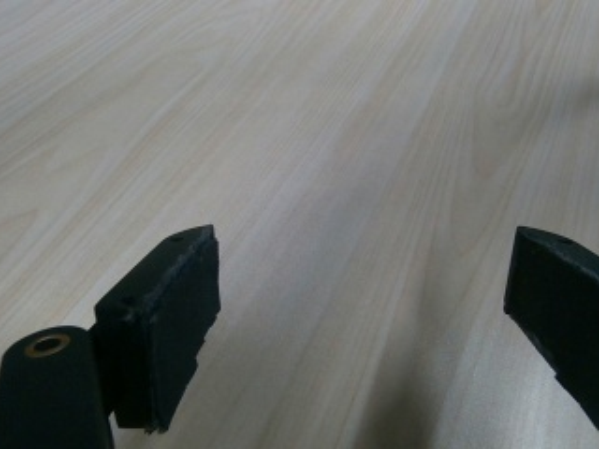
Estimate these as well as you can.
Find the depth of the spot at pixel 88,343. Reply in plain English.
Answer:
0.067 m or so.
Using depth, how far is the spot at pixel 88,343 from the spot at pixel 395,275? Reply in plain English.
Answer:
My estimate is 0.110 m.
Between the spot at pixel 201,320 and the spot at pixel 395,275, what's closest to the camera? Reply in plain English.
Answer:
That would be the spot at pixel 201,320.
Length of the straight line joining the spot at pixel 19,189 and the spot at pixel 423,111? Reply in plain English.
Answer:
That's roughly 0.192 m.
distance from the spot at pixel 201,320 to the spot at pixel 483,410? Reply in plain English.
Answer:
Roughly 0.094 m.
Tell me the distance from the viewpoint to the spot at pixel 483,410. Reply in plain English.
Answer:
Somewhere near 0.123 m.
